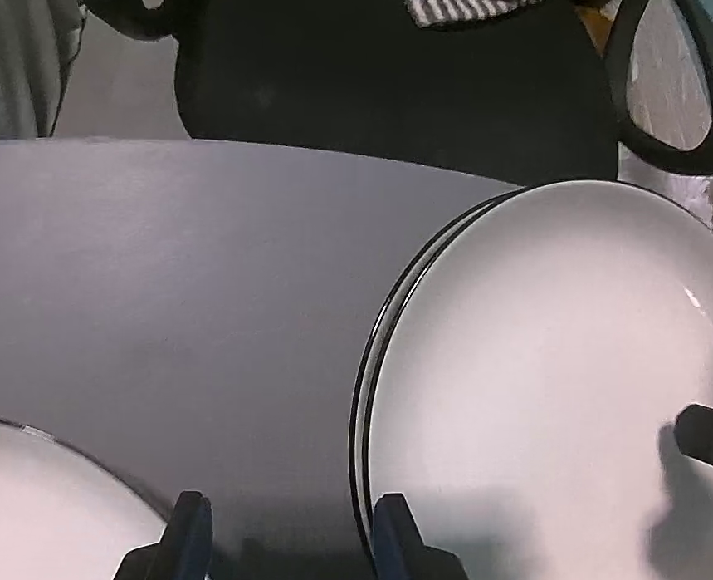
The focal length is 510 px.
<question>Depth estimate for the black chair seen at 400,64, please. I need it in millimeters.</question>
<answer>473</answer>
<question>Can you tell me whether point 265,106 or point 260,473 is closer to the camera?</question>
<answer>point 260,473</answer>
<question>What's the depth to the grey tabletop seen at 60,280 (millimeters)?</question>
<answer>157</answer>
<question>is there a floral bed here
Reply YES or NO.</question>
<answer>NO</answer>
